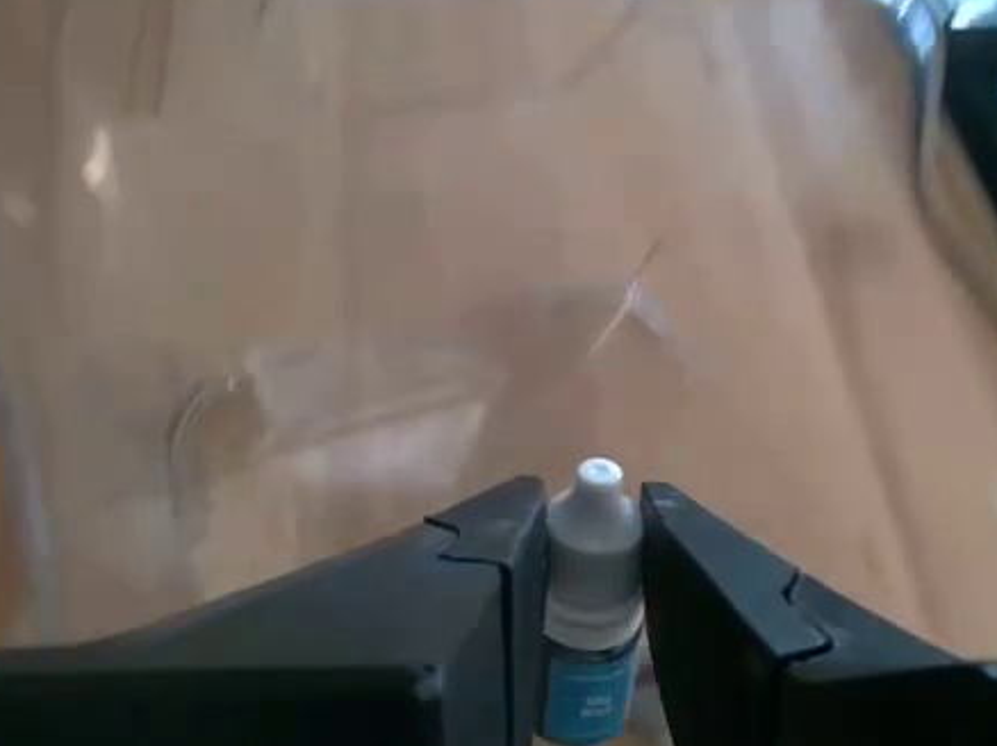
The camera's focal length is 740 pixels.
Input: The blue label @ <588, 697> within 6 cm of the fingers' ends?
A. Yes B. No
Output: A
